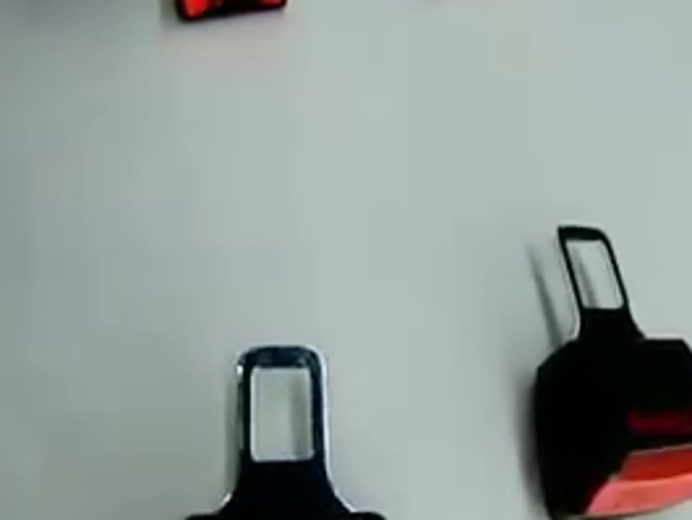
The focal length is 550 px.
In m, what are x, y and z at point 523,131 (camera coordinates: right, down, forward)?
(0.071, -0.053, 0.210)

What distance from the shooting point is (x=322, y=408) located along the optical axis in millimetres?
142

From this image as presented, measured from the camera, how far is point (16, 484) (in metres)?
0.123

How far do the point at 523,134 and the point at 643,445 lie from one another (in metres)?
0.132

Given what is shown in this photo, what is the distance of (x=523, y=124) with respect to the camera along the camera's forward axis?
21.2 centimetres

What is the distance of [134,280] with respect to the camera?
0.527 ft

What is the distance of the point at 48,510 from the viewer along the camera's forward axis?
12.1 cm

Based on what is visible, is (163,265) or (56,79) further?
(56,79)

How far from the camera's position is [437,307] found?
0.163 m

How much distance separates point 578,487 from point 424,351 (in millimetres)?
58

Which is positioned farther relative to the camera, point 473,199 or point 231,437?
point 473,199

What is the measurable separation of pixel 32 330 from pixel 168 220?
0.056m

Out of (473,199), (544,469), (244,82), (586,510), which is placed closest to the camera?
(586,510)

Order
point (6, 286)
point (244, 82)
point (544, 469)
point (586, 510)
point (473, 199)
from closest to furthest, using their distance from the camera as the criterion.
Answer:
point (586, 510) → point (544, 469) → point (6, 286) → point (473, 199) → point (244, 82)

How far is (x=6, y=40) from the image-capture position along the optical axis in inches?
9.30

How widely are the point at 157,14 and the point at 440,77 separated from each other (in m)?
0.136

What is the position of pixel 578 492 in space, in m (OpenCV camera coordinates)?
(0.059, 0.053, 0.119)

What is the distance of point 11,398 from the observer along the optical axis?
137mm

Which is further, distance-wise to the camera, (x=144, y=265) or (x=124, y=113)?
(x=124, y=113)

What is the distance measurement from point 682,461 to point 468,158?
125mm

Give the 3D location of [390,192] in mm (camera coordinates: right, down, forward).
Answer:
(15, -23, 186)

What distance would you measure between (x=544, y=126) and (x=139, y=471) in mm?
194

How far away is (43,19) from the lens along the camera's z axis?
245 millimetres
